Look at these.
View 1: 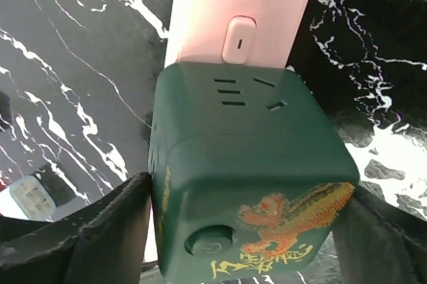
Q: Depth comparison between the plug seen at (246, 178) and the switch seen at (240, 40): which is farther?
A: The switch.
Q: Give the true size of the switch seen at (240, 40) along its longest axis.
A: About 16 millimetres.
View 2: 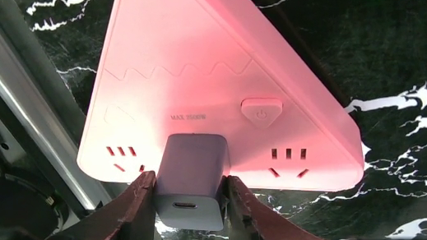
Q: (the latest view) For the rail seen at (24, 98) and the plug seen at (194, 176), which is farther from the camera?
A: The rail.
